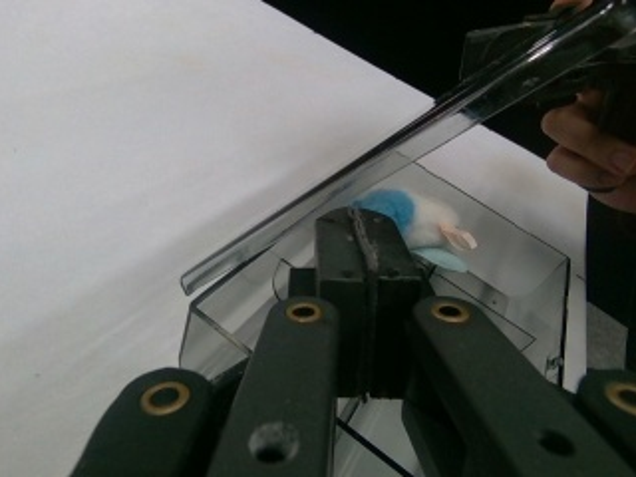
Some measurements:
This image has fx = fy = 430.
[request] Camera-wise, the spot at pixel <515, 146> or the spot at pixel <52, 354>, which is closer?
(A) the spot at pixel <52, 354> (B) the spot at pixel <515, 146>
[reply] (A)
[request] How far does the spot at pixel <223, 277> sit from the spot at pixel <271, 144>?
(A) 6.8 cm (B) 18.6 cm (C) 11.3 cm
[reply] (B)
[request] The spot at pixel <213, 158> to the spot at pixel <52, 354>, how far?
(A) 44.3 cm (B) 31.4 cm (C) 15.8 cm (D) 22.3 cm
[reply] (C)
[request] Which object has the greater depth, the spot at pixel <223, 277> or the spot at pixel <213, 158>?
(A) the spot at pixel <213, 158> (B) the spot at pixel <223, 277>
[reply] (A)
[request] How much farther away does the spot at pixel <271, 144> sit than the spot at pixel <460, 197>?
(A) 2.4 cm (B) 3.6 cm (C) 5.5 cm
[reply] (C)
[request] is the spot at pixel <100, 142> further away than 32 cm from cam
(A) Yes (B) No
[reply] (B)
